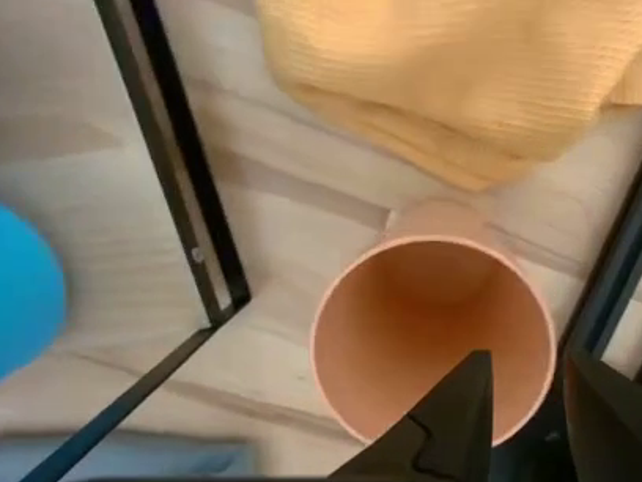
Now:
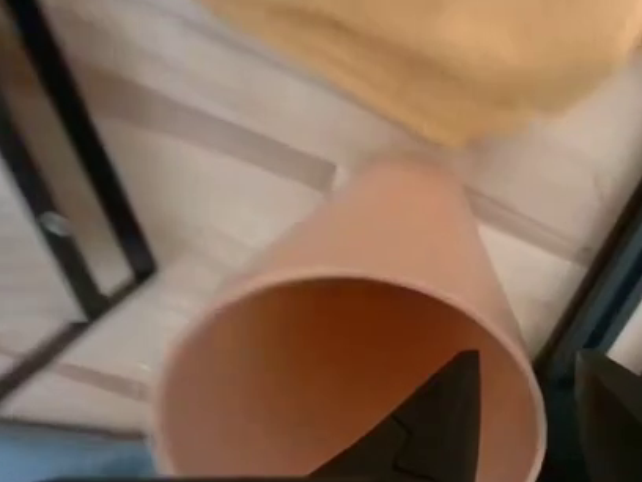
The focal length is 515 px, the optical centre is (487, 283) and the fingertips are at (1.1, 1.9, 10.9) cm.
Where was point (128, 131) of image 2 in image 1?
[239, 192]
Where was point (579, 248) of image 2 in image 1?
[577, 265]
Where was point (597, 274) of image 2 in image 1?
[592, 285]
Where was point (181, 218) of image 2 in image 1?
[273, 256]
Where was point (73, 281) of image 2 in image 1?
[203, 298]
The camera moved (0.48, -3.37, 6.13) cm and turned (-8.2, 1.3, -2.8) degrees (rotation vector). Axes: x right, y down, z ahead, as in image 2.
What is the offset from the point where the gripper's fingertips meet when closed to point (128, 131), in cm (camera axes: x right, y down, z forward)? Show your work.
In image 1: (239, 192)
Lens distortion: small
Without the rotation = (239, 192) rotated by (8.2, -1.3, 2.8) degrees = (221, 99)
Disparity in x = 221 - 128 = 93 px
Pixels from centre = 221 - 487 = -266 px
Depth = (focal length * move right - pixels from centre * move ahead) / disparity = (515 * 0.48 - (-266) * 6.13) / 93 = (247.2 - (-1630.58)) / 93 = 1877.78 / 93 = 20.2 cm
Right of the camera ~ -14.3 cm
Down from the camera ~ -6.0 cm
Offset = (right, down, depth) - fingertips = (-14.3, -6.0, 20.2) - (1.1, 1.9, 10.9) = (-15.4, -7.9, 9.3) cm
If I closed now, would that point be between the fingertips? no
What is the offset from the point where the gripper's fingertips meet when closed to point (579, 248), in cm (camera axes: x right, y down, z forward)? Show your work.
In image 1: (577, 265)
Lens distortion: small
Without the rotation = (577, 265) rotated by (8.2, -1.3, 2.8) degrees = (569, 195)
Disparity in y = 195 - 248 = -53 px
Pixels from centre = 195 - 283 = -88 px
Depth = (focal length * move down - pixels from centre * move ahead) / disparity = (515 * (-3.37) - (-88) * 6.13) / (-53) = (-1735.55 - (-539.44)) / (-53) = -1196.11 / (-53) = 22.6 cm
Right of the camera = (x - centre x) * depth / focal length = (579 - 487) * 22.6 / 515 = 4.0 cm
Down from the camera = (y - centre y) * depth / focal length = (248 - 283) * 22.6 / 515 = -1.5 cm
Offset = (right, down, depth) - fingertips = (4.0, -1.5, 22.6) - (1.1, 1.9, 10.9) = (2.9, -3.4, 11.7) cm
If I closed now, would that point be between the fingertips? no
